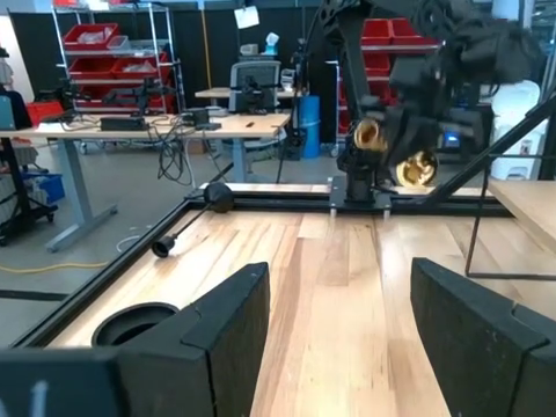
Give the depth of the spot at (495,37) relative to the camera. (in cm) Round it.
45 cm.
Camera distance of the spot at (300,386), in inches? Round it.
14 in.
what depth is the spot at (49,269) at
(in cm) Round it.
242 cm.
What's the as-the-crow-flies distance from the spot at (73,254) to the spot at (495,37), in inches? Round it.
109 in.
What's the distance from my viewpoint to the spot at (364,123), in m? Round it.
0.58 m.
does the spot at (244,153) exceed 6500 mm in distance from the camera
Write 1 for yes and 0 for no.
0
